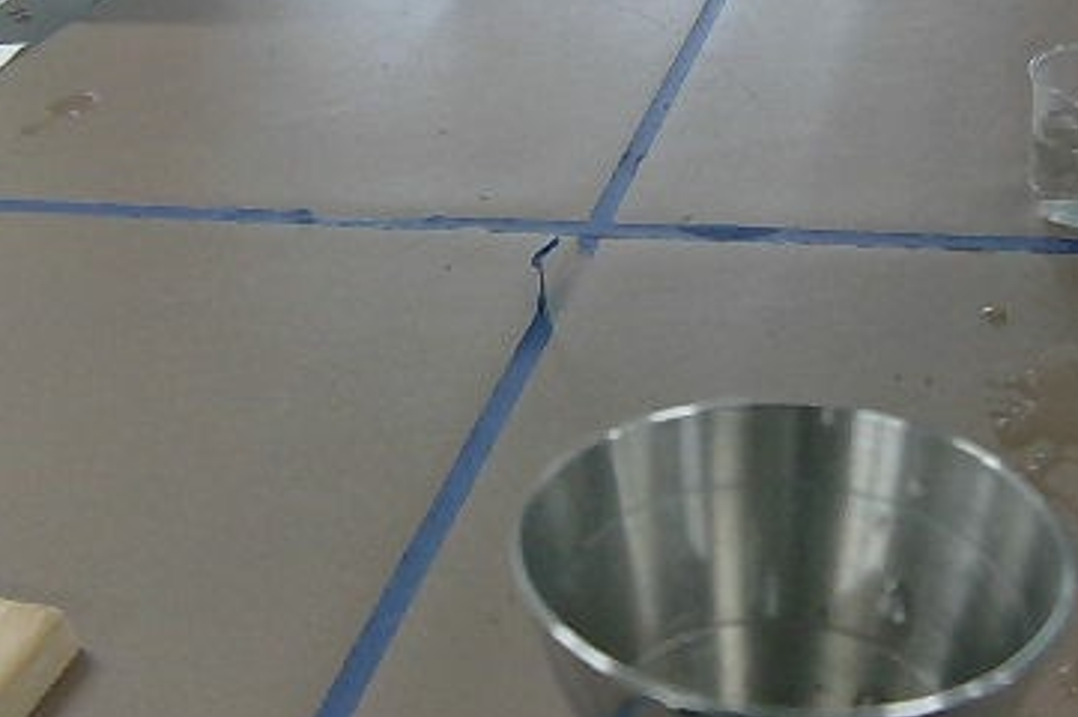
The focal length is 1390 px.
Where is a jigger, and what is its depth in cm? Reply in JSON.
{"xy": [801, 604], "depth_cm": 20.9}
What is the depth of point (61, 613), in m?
0.398
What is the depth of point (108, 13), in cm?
85.7
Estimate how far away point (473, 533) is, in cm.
43.0
